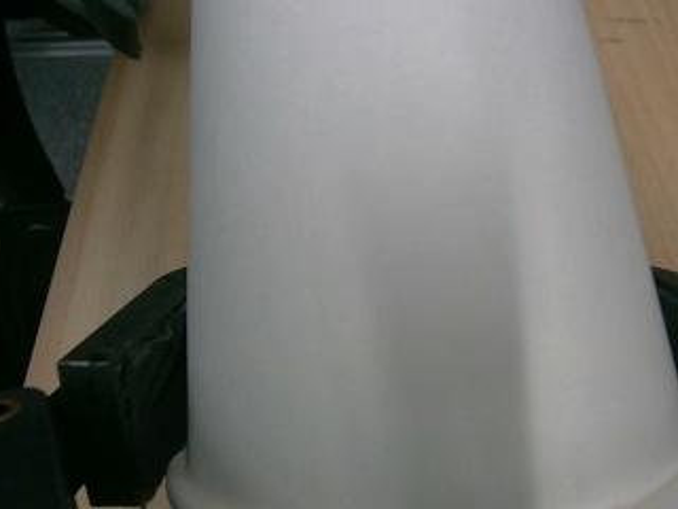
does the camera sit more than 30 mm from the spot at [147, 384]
Yes.

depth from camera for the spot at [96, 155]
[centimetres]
23.5

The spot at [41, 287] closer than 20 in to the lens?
Yes.

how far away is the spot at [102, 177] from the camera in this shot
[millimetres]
227

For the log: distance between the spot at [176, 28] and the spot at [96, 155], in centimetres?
10.2

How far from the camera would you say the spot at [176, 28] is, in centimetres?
28.3

